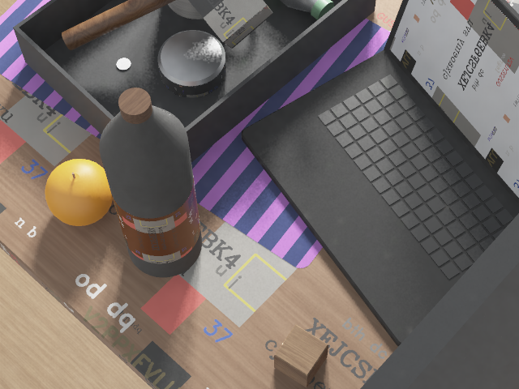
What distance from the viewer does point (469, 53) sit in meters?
1.248

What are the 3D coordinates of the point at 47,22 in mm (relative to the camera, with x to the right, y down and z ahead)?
(-268, -217, 1369)

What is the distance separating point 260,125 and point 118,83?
193mm

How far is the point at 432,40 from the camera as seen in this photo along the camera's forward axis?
129.7cm

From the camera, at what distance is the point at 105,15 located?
52.72 inches

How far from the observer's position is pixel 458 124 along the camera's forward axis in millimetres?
1319

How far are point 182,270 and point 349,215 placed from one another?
20.7 cm

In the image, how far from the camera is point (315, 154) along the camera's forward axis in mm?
1318

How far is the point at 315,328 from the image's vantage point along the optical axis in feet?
4.028

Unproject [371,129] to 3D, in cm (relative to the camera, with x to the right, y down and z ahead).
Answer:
(13.8, -8.0, 133.2)

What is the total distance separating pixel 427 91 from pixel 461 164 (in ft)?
0.341

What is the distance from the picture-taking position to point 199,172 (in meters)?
1.322

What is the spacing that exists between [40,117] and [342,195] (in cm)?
39.3

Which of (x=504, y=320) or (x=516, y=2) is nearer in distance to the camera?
(x=504, y=320)

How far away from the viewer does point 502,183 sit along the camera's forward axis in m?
1.293

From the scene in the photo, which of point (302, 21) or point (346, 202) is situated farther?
point (302, 21)
